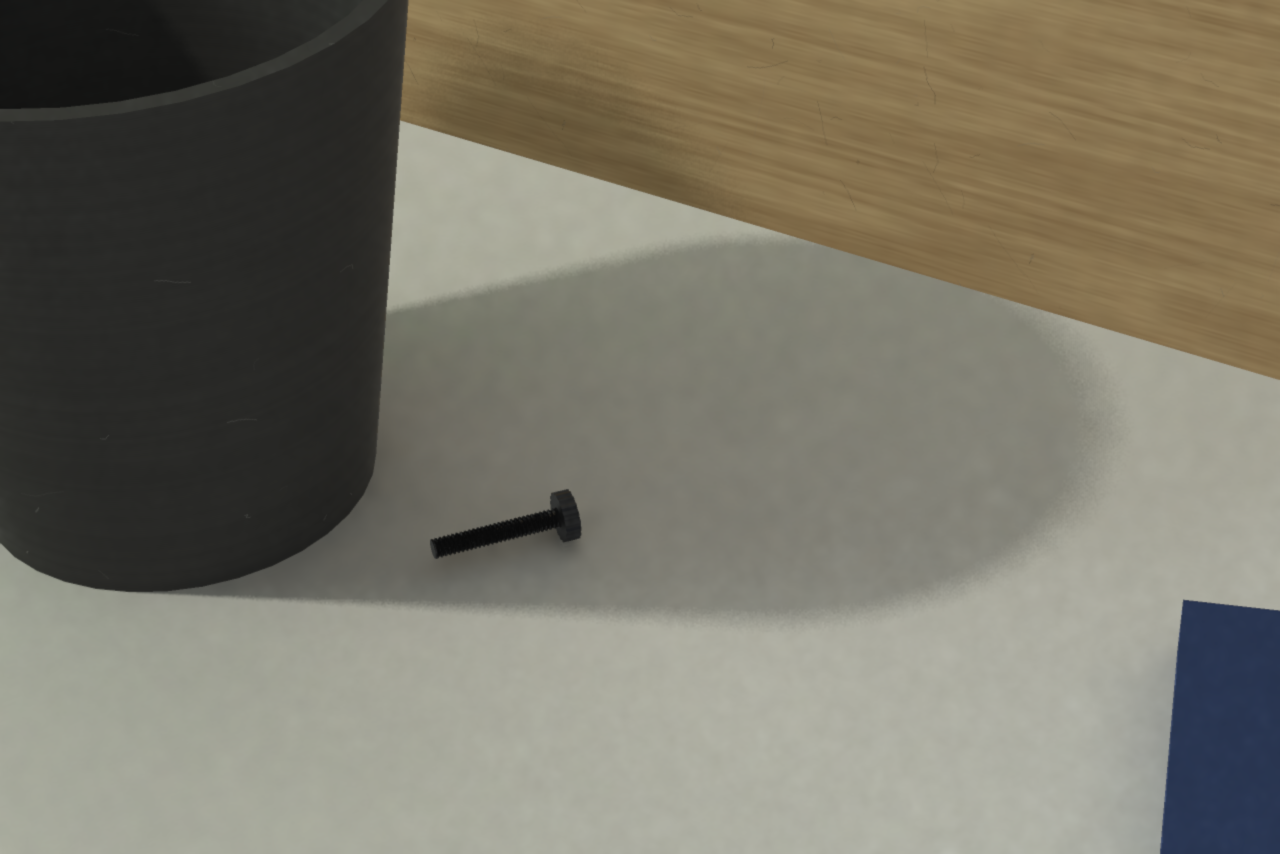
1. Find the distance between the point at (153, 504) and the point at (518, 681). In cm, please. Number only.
5.4
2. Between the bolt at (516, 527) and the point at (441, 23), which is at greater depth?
point at (441, 23)
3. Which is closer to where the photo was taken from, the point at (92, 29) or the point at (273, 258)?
point at (273, 258)
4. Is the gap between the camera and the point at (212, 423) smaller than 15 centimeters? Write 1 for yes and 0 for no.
0
